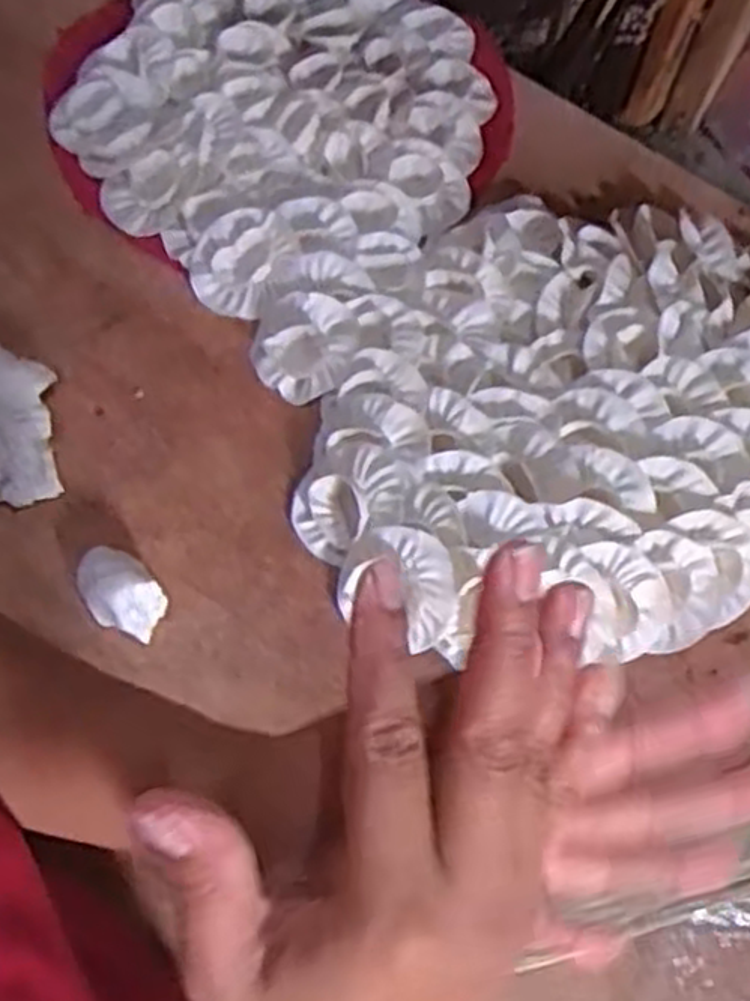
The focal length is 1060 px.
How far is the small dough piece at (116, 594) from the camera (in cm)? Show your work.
Opposite edges: (76, 567), (163, 618)
Real size ≈ 5.8 cm
Apparent size = √((163 − 76)² + (618 − 567)²) = 101 px
Depth = focal length × real size ÷ apparent size = 1060 × 5.8 ÷ 101 = 60.9 cm
